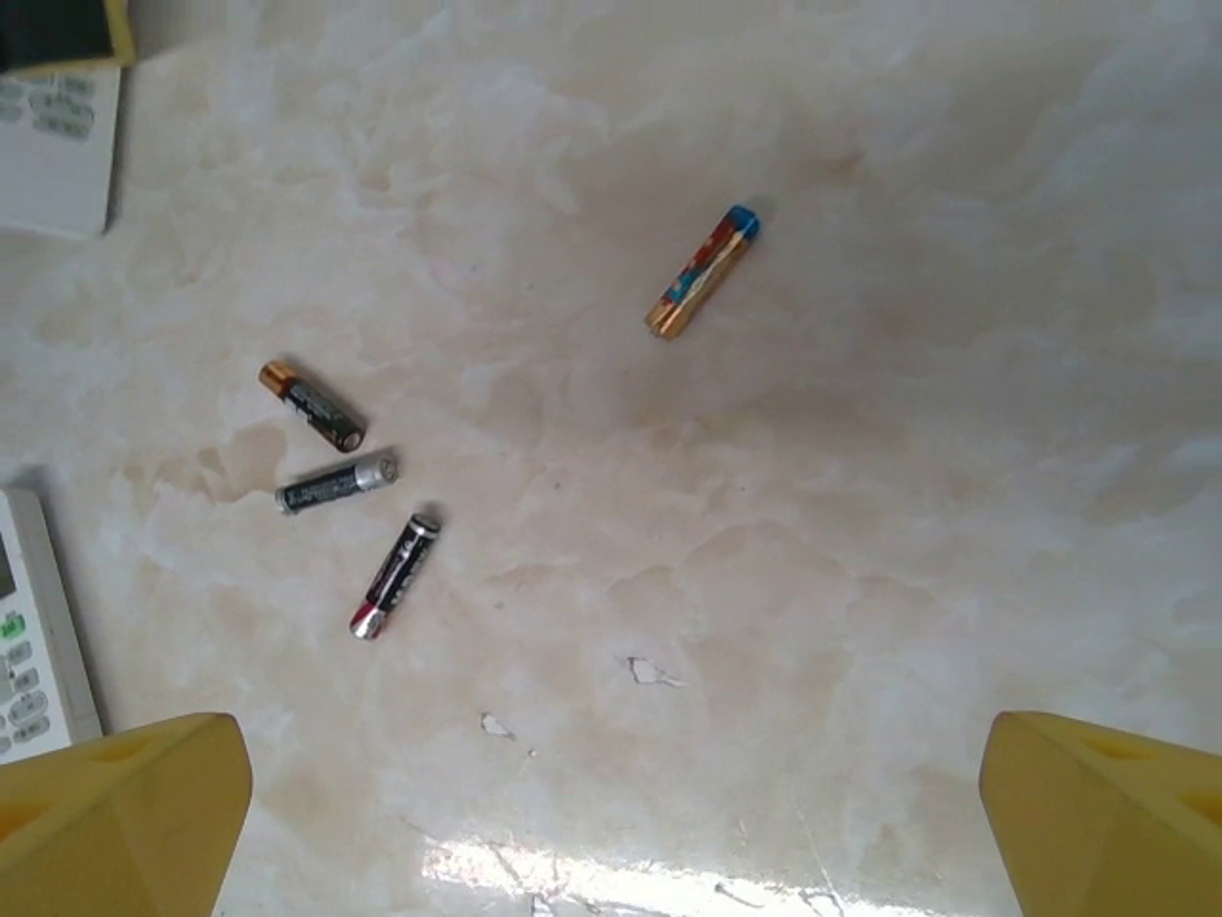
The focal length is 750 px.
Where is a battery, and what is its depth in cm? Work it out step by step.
Location: (422, 530)
Edge pixels: (360, 636), (430, 516)
Size in the image = sqrt((430 - 360)**2 + (636 - 516)**2) = 139 px
Real size ~ 4.5 cm
Depth = focal length * real size / size in the image = 750 * 4.5 / 139 = 24.3 cm
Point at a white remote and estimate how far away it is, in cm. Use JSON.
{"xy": [48, 711], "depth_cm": 26.5}
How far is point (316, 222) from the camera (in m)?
0.26
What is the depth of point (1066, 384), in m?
0.19
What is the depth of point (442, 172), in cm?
25.0
